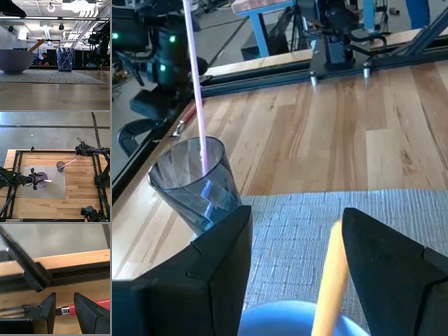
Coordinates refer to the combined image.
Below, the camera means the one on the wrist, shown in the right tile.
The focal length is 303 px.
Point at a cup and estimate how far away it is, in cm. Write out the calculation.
Pixel: (197, 182)
Endpoints: (170, 205), (226, 157)
Size in pixels = √((226 − 170)² + (205 − 157)²) = 74 px
Actual size ≈ 8.3 cm
Distance = focal length × actual size ÷ size in pixels = 303 × 8.3 ÷ 74 = 34.0 cm
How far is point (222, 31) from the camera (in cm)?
491.7
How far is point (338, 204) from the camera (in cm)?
40.8
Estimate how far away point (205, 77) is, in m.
0.87
